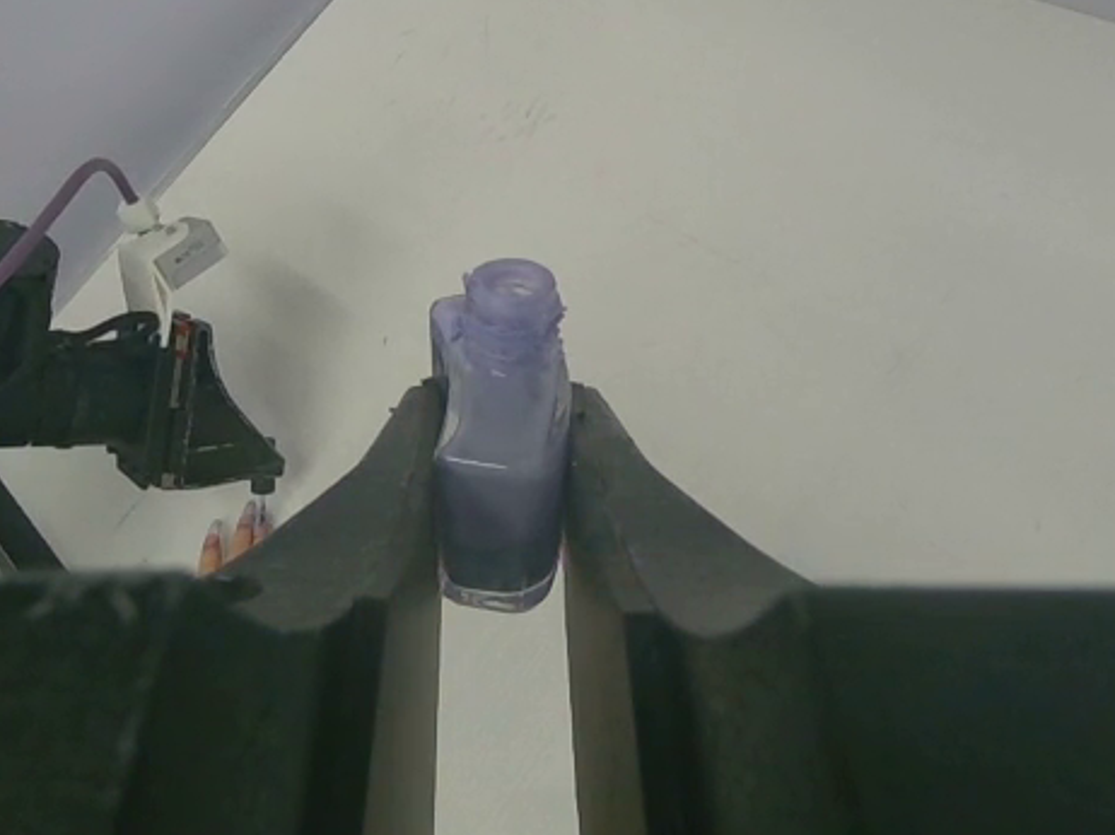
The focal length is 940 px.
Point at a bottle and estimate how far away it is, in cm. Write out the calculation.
Position in the image: (500, 457)
Endpoints: (497, 262), (508, 609)
Apparent size = √((508 - 497)² + (609 - 262)²) = 347 px
True size ≈ 4.7 cm
Depth = focal length × true size / apparent size = 940 × 4.7 / 347 = 12.7 cm
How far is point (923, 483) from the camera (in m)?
0.505
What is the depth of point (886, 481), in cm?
51.1
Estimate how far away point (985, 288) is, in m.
0.539
